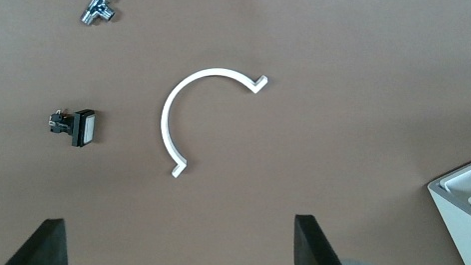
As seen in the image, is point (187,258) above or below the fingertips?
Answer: below
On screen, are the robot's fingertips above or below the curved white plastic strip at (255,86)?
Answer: below
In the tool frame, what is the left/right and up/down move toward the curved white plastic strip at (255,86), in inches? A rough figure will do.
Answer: right by 3, up by 1
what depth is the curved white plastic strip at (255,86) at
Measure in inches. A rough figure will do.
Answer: 22
